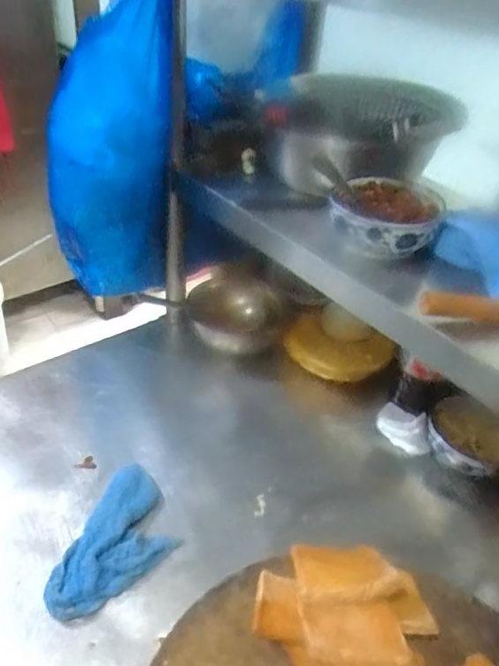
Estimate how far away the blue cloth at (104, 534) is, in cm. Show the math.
Edge pixels: (43, 597), (160, 499)
Real span ~ 18.7 cm
Span in the image = sqrt((160 - 43)**2 + (597 - 499)**2) = 153 px
Focal length ~ 530 px
Depth = focal length * real span / span in the image = 530 * 18.7 / 153 = 64.8 cm
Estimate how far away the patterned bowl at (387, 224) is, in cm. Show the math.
Edge pixels: (329, 213), (445, 213)
Real span ~ 13.0 cm
Span in the image = 445 - 329 = 116 px
Depth = focal length * real span / span in the image = 530 * 13.0 / 116 = 59.4 cm
